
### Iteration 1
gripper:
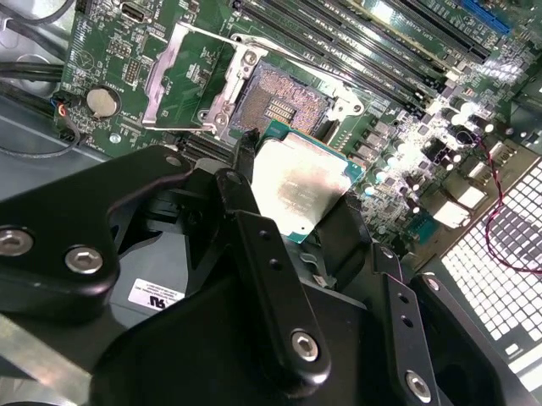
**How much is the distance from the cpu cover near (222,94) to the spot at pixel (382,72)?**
Somewhere around 0.108 metres.

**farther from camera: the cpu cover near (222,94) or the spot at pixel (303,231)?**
My answer is the cpu cover near (222,94).

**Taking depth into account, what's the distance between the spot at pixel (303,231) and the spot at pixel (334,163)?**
About 0.035 metres.


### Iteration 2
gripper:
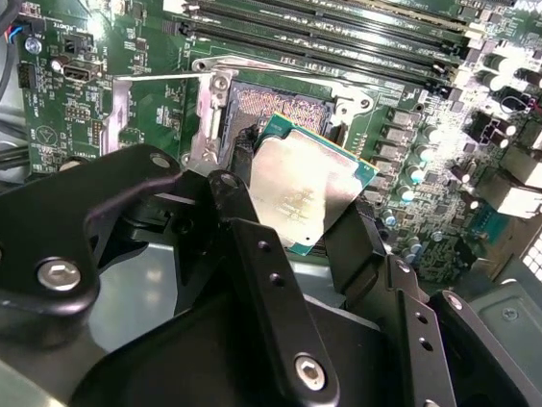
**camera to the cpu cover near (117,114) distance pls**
Its depth is about 0.164 metres.

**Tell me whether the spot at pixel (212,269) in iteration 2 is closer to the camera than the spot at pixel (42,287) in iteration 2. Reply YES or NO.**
NO

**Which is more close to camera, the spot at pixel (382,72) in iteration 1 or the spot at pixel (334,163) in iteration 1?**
The nearer one is the spot at pixel (334,163) in iteration 1.


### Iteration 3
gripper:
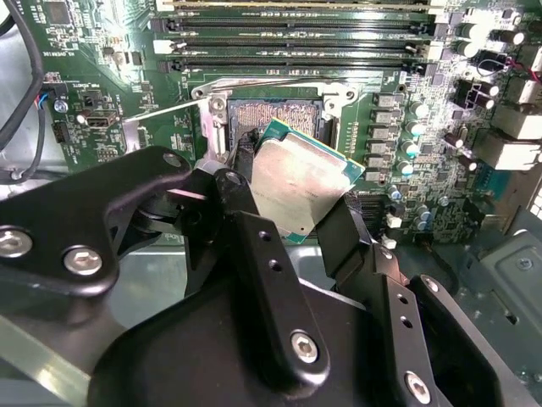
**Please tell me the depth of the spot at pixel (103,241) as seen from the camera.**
Looks like 0.069 metres.

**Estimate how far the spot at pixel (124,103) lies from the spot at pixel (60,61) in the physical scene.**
Around 0.041 metres.

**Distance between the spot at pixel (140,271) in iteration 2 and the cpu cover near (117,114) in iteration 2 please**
I'd say 0.108 metres.


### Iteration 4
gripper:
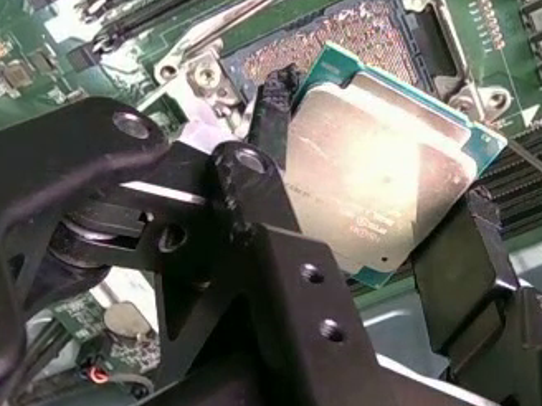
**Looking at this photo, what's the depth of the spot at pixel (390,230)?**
It's 0.146 metres away.

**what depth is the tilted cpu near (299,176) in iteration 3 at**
It's about 0.145 metres away.

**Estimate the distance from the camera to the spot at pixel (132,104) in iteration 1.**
That's 0.235 metres.

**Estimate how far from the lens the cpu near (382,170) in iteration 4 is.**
0.141 metres, roughly.

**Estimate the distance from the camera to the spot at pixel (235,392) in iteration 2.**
The spot at pixel (235,392) in iteration 2 sits about 0.062 metres away.

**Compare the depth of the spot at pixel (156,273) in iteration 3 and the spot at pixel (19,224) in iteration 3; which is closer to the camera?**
Going with the spot at pixel (19,224) in iteration 3.

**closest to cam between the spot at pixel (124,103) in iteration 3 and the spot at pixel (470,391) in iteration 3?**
The spot at pixel (470,391) in iteration 3 sits closer.

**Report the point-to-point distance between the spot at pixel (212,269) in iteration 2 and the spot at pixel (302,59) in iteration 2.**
Approximately 0.147 metres.

